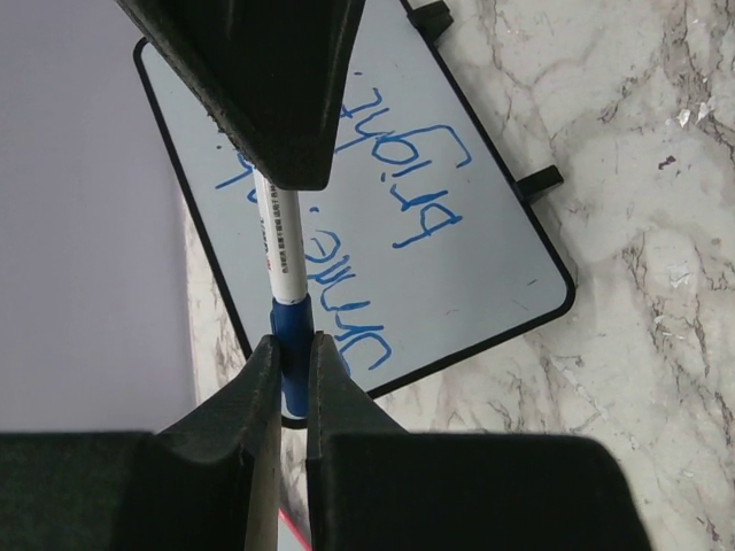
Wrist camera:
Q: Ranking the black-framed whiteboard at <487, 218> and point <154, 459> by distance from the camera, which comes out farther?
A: the black-framed whiteboard at <487, 218>
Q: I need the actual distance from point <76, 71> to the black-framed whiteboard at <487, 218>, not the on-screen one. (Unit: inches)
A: ~23.6 inches
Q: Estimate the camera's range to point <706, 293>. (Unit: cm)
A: ~30.1 centimeters
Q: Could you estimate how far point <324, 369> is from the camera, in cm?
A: ~10.9 centimeters
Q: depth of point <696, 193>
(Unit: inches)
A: ~11.9 inches
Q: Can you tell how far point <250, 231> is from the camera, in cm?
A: ~30.9 centimeters
